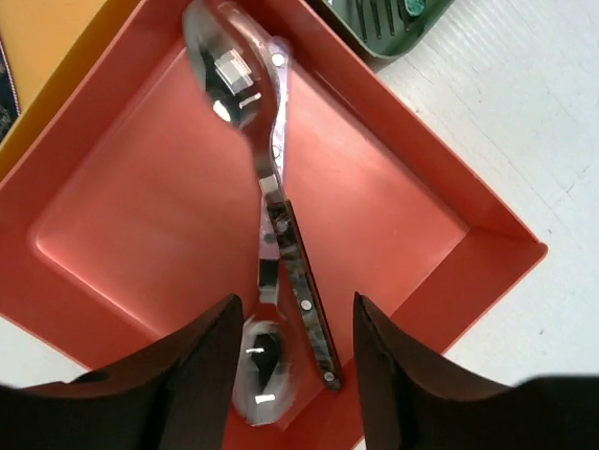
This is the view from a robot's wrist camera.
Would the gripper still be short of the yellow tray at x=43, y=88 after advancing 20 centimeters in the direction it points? No.
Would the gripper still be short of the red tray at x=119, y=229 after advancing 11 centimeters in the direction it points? No.
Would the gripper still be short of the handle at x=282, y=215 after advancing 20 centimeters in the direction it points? No.
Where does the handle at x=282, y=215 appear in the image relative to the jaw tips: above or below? Above.
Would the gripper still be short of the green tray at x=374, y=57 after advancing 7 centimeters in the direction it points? Yes.
